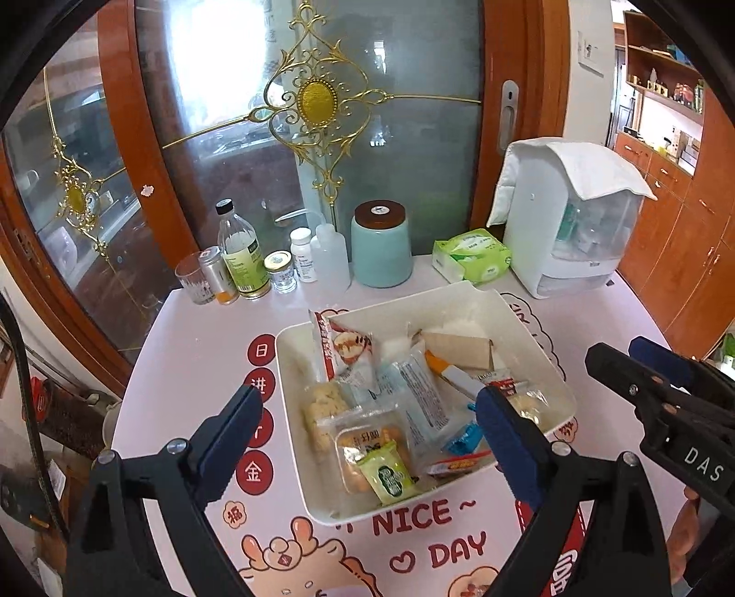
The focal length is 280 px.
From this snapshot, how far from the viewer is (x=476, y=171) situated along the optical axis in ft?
1.587

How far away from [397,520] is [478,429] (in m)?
0.149

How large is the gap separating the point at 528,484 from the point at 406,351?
357 millimetres

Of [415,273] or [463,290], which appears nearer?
[463,290]

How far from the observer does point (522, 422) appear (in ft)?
0.258

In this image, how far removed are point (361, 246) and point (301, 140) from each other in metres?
0.216

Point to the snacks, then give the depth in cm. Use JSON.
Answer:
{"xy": [404, 404], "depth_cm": 32.1}

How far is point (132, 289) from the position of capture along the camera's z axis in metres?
1.100

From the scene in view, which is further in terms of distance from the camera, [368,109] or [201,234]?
[201,234]

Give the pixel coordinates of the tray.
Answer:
(294,363)

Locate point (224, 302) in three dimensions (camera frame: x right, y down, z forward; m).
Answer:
(-0.281, -0.018, 0.515)

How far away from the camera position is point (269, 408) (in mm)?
369

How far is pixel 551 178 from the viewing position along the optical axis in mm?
324

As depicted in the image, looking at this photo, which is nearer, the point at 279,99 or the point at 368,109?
the point at 279,99

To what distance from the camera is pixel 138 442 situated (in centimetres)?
31.6

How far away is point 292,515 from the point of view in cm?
26.6

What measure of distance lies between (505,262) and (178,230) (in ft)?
2.137

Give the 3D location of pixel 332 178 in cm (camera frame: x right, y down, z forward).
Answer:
(-6.1, -24.3, 47.7)

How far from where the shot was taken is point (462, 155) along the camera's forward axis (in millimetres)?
463
